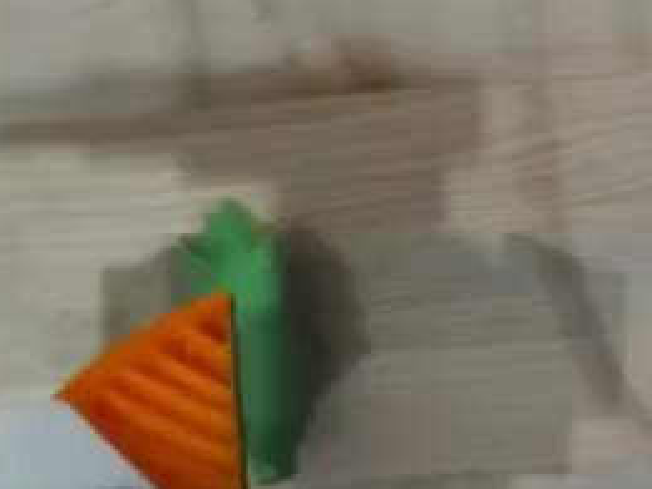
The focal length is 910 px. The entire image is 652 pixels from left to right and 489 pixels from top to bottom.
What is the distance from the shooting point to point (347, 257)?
32.1 centimetres

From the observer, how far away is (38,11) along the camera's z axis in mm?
304

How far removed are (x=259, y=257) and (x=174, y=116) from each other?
0.061 metres

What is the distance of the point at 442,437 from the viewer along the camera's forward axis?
0.328 m

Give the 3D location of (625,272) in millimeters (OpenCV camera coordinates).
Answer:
(105, 10, 335)

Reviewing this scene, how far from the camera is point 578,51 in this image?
0.329 m

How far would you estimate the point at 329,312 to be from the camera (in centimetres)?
32.1

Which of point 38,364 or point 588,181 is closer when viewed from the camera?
point 38,364

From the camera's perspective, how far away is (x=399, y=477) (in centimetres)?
32.7

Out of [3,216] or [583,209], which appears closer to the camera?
[3,216]

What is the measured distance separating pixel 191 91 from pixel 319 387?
0.367 feet

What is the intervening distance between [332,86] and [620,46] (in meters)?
0.101

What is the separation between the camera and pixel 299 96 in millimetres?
316

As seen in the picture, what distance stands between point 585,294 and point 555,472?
65 millimetres

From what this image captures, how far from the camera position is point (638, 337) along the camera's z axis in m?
0.336

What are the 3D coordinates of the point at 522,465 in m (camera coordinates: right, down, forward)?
(0.070, 0.080, 0.333)

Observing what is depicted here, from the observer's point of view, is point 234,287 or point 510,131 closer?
point 234,287

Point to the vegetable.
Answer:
(249, 334)
